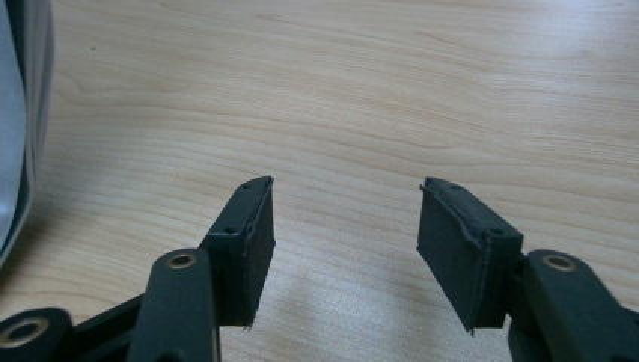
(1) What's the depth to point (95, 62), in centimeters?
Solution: 22.2
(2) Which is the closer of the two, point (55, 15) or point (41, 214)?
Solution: point (41, 214)
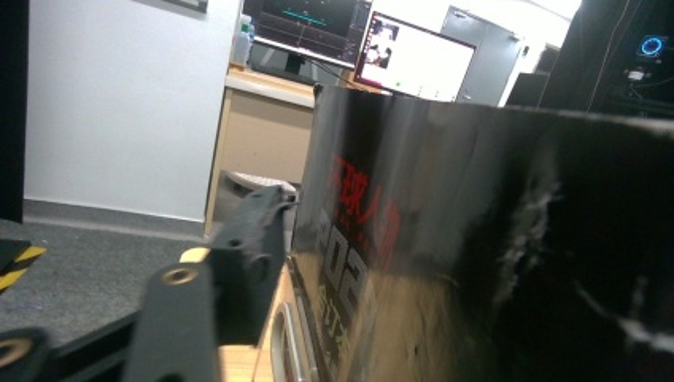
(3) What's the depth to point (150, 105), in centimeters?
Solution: 130.4
